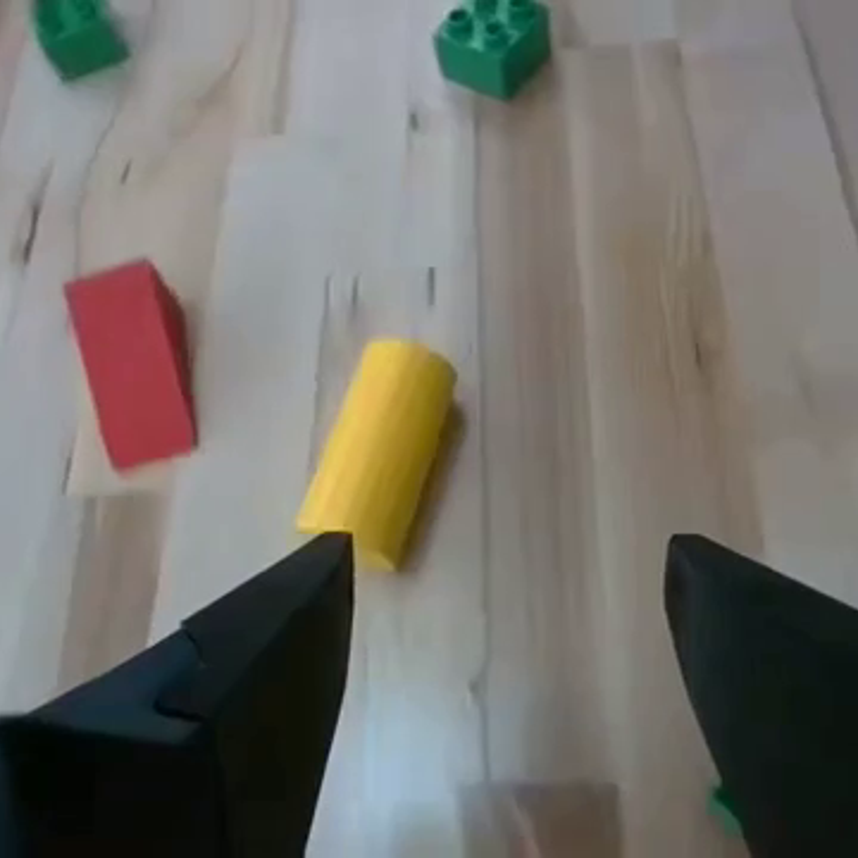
Depth to the cylinder at pixel (380,449), please.
a: 145 mm
b: 100 mm
c: 210 mm
c: 210 mm
how far left-right is the cylinder at pixel (380,449) relative to the hand
a: right by 28 mm
b: left by 28 mm
b: left by 28 mm
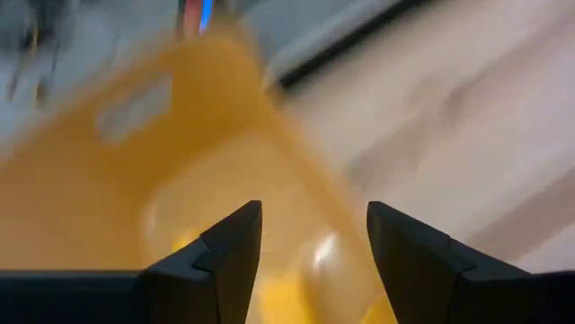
Depth to the yellow bin at pixel (117,180), please.
a: 248 mm
b: 81 mm
c: 142 mm
d: 434 mm
a: 248 mm
how far left-right is the yellow bin at pixel (117,180) relative to the hand
a: left by 159 mm
b: right by 159 mm
a: left by 159 mm
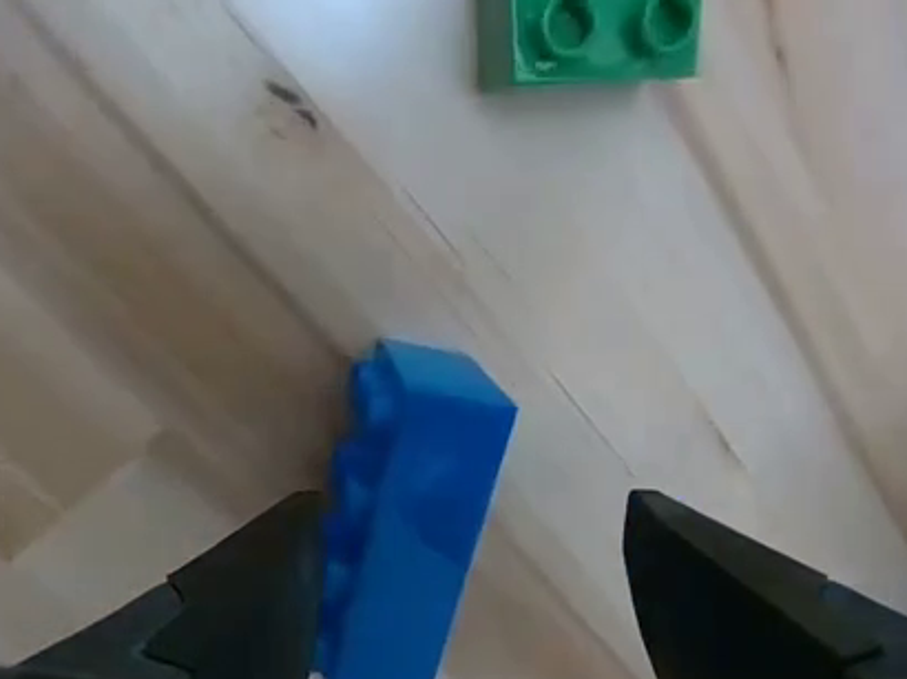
Depth to the blue block at pixel (412,531), please.
a: 122 mm
b: 46 mm
c: 198 mm
d: 75 mm
a: 122 mm
how far left-right is the blue block at pixel (412,531) relative to the hand
No need to be exact.
left by 9 mm
